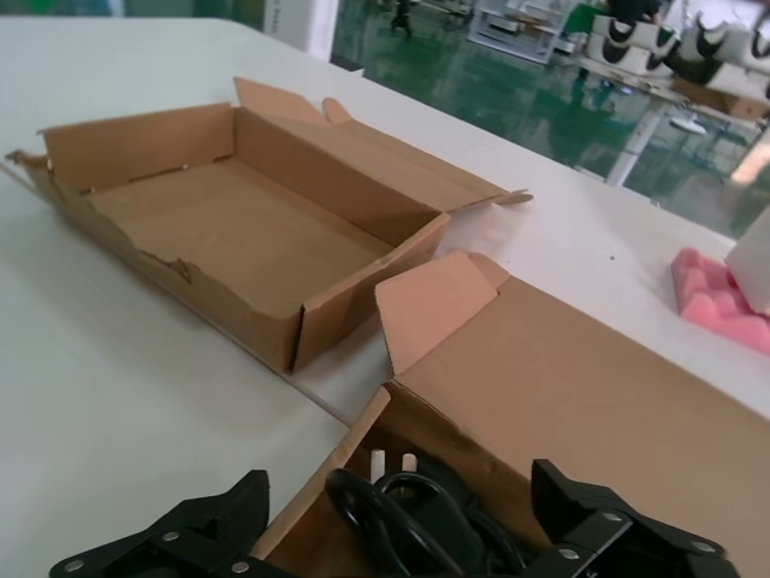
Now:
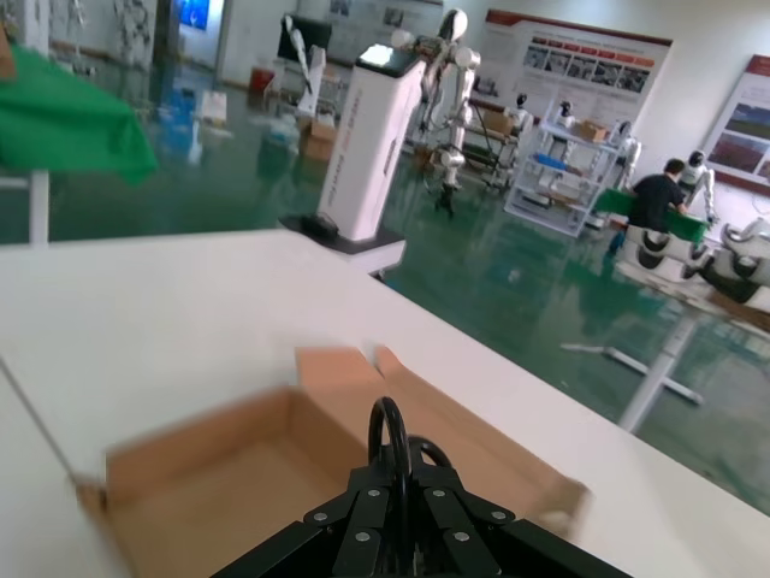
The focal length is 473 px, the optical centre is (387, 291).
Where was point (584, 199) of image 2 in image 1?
[554, 20]
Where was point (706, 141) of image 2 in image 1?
out of view
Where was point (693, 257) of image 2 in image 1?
[659, 43]
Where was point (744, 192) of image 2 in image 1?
[724, 1]
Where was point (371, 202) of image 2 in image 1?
[320, 25]
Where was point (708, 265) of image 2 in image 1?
[673, 51]
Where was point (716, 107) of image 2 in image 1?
out of view
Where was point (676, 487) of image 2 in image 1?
[616, 202]
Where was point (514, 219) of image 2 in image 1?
[480, 51]
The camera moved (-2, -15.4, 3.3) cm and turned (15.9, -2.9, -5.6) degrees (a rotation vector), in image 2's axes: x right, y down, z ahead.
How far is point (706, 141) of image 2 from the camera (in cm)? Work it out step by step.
In image 1: out of view, so can't triangulate
Estimated depth ≈ 492.4 cm
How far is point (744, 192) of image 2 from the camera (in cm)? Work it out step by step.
In image 1: (724, 1)
Lens distortion: small
With the camera's turn undone = (724, 1) rotated by (-15.9, 2.9, 5.6) degrees = (740, 183)
Shift in y = 183 − 192 = -9 px, too small to triangulate
Estimated depth ≈ 478.6 cm
